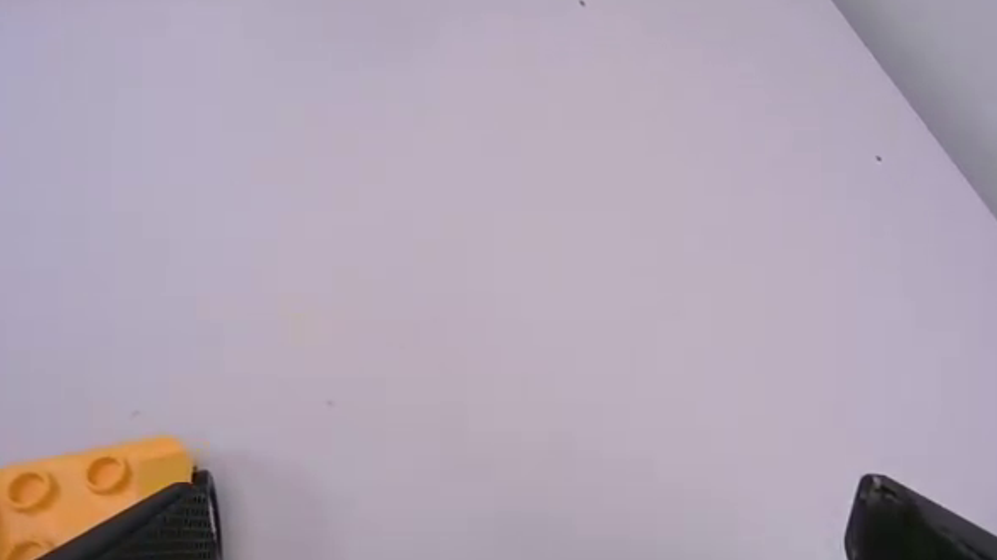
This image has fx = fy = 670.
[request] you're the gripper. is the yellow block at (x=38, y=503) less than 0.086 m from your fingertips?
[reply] no
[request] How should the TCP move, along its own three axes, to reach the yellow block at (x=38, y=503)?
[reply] left by 0.113 m, down by 0.041 m and forward by 0.043 m
